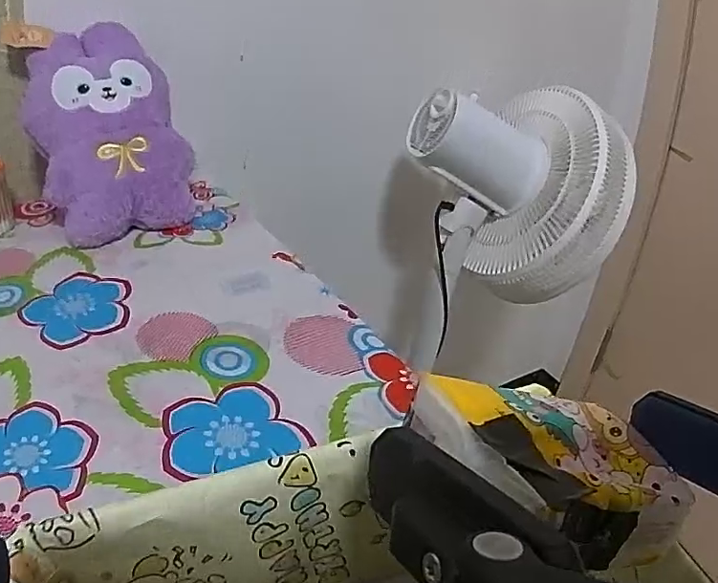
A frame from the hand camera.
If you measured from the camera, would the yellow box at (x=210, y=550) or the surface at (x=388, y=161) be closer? The nearer one is the yellow box at (x=210, y=550).
